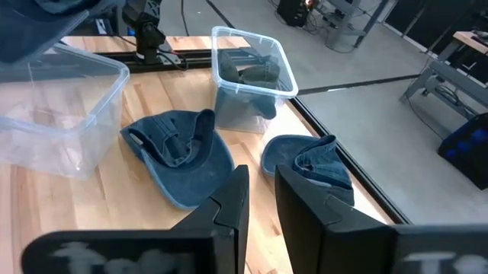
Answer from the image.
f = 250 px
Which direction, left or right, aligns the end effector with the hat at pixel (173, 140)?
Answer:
left
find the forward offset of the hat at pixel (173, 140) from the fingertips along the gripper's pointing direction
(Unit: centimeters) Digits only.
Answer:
38.8
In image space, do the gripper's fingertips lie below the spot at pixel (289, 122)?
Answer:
yes
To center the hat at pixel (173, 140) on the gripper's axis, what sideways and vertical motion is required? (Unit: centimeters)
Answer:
left 15.7, down 13.8
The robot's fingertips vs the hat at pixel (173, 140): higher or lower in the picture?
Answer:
lower
